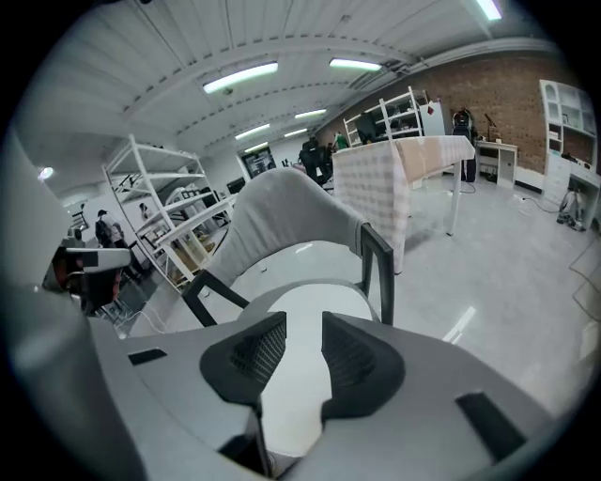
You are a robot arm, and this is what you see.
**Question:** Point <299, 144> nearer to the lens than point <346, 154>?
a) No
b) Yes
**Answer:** a

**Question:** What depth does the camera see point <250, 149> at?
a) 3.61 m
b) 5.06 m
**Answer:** b

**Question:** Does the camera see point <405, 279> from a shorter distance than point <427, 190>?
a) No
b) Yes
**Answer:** b

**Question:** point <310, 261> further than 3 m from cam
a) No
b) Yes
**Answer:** a

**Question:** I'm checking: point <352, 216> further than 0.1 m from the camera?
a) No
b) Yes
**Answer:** b

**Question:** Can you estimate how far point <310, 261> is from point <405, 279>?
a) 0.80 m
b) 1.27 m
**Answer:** a

